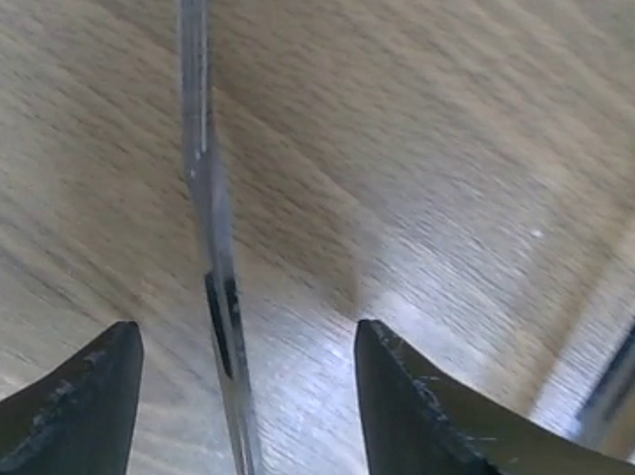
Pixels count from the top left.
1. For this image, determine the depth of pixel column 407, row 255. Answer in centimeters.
roughly 15.7 centimeters
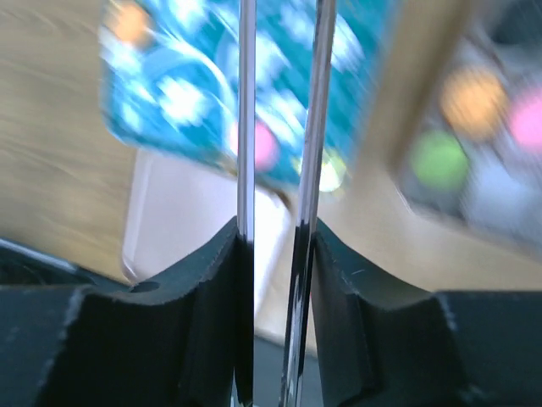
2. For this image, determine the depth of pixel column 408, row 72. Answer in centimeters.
roughly 28.6 centimeters
